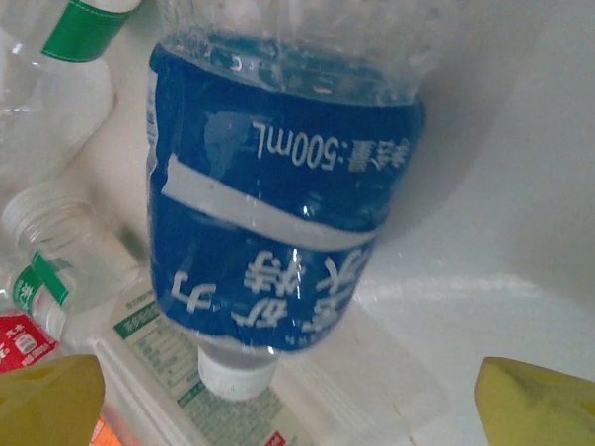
If a horizontal line swept down the image from its top edge, which would it touch first, the blue-labelled bottle seen at [287, 109] or the smooth white cap seen at [234, 384]?
A: the smooth white cap
B: the blue-labelled bottle
Answer:
B
If a printer prints this photo starting from its top edge, which of the blue-labelled bottle seen at [287, 109] or the smooth white cap seen at [234, 384] gets printed first?
A: the blue-labelled bottle
B: the smooth white cap
Answer:
A
